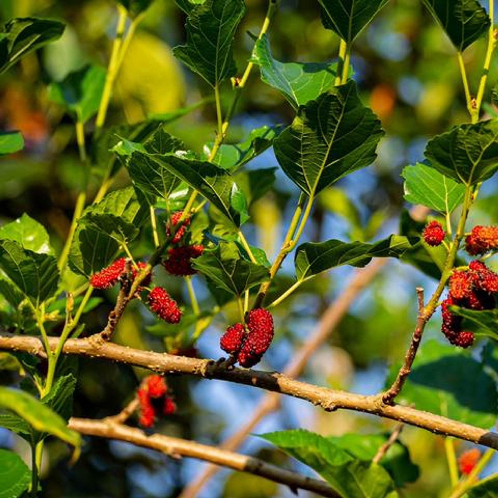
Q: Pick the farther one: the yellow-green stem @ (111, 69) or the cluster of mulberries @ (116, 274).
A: yellow-green stem
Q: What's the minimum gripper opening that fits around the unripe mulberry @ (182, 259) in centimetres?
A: 1.5
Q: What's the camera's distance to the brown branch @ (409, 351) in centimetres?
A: 57.6
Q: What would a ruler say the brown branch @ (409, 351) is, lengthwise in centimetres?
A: 5.0
